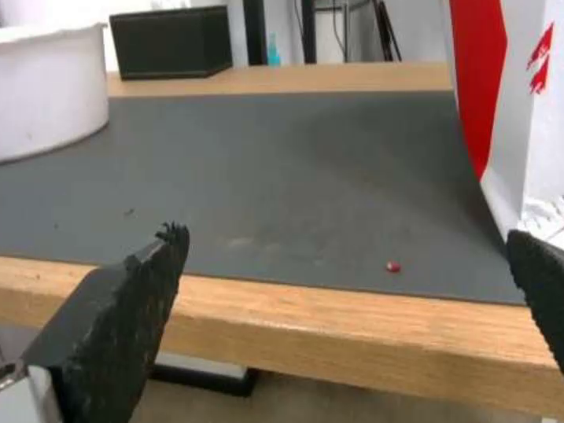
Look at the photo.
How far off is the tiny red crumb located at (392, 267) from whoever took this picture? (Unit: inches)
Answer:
around 9.2 inches
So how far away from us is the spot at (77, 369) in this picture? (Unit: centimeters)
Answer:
around 7.4 centimeters
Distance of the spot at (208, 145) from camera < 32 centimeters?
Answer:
no
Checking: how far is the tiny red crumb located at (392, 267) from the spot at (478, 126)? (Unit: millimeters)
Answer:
around 90 millimeters
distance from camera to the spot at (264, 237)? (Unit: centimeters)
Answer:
around 28.2 centimeters
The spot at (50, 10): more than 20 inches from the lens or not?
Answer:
yes
